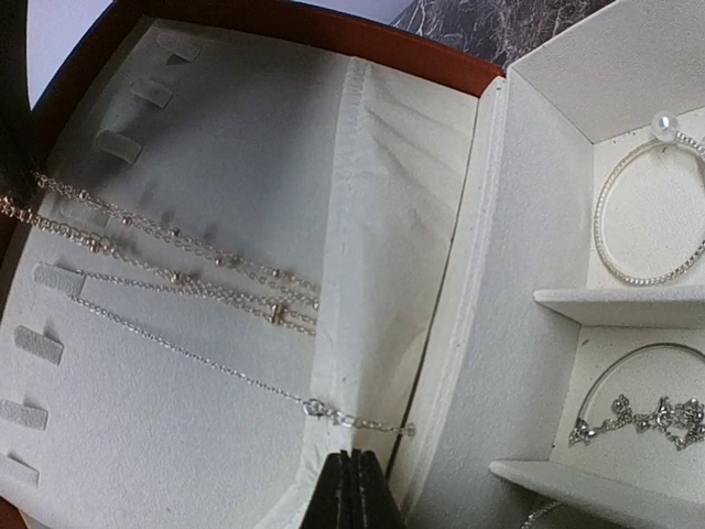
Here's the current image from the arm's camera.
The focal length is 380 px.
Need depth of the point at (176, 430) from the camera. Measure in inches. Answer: approximately 4.1 inches
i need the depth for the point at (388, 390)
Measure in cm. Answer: approximately 11.5 centimeters
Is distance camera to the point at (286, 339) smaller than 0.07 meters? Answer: nope
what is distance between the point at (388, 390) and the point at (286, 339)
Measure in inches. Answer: approximately 1.4 inches
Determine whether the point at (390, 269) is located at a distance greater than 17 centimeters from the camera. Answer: nope
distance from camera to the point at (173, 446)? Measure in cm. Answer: approximately 10.4 centimeters
